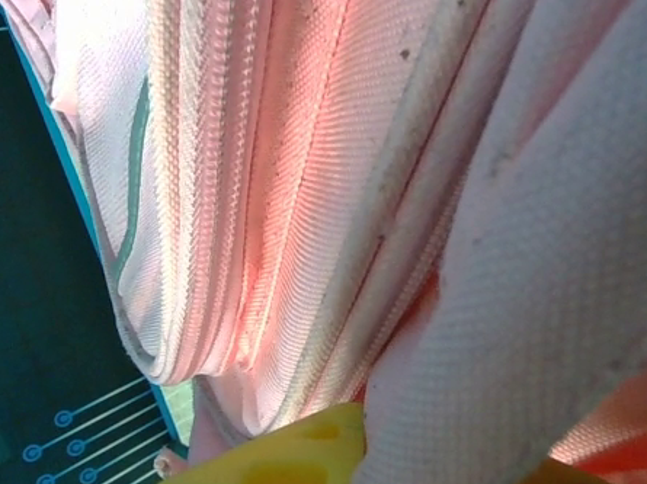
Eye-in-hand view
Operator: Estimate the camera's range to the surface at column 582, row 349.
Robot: approximately 4.9 cm
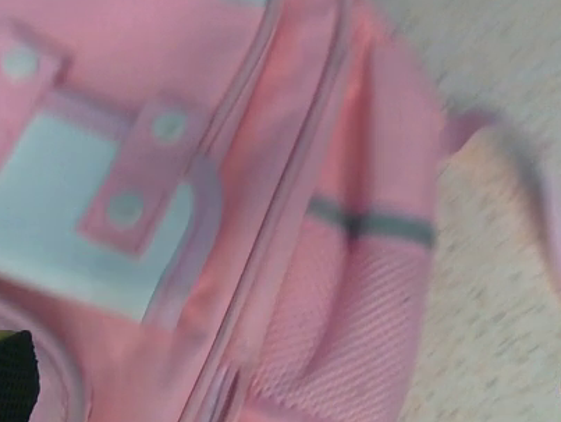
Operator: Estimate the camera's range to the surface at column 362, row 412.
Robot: approximately 20.2 cm
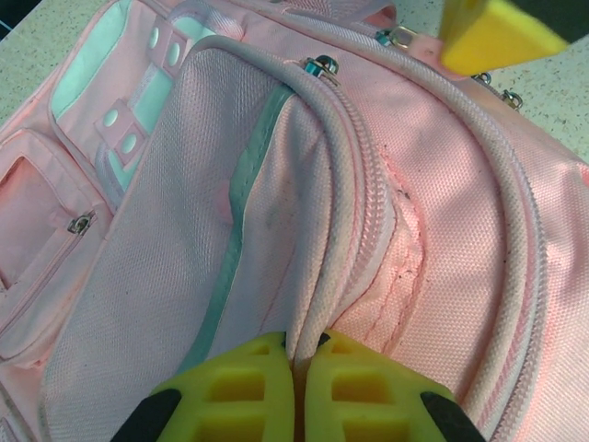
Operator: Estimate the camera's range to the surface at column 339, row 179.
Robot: approximately 8.2 cm
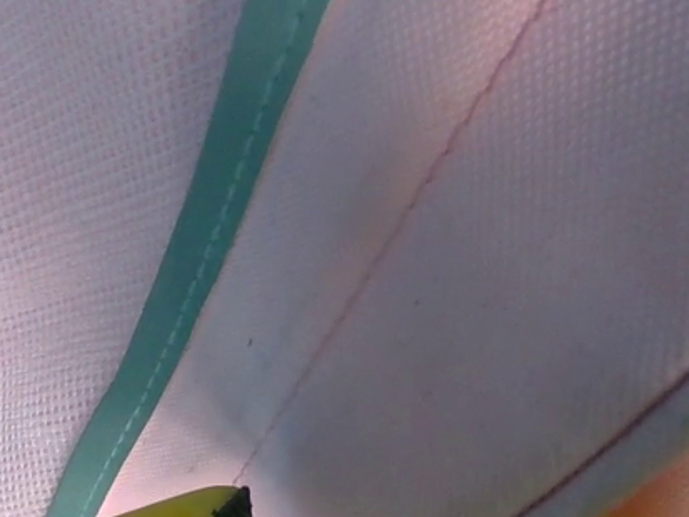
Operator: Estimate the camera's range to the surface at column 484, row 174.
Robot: approximately 7.2 cm
